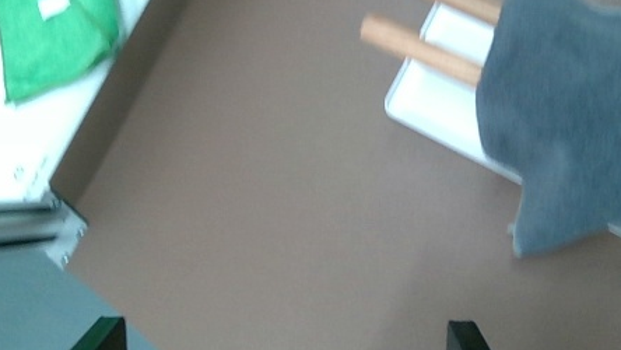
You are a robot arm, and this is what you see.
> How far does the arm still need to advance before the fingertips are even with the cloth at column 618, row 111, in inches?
3.8 inches in the pointing direction.
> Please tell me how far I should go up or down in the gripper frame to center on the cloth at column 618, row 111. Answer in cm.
Shift 6.0 centimeters up.
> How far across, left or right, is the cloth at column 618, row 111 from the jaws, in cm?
Probably 15.0 centimeters to the right.
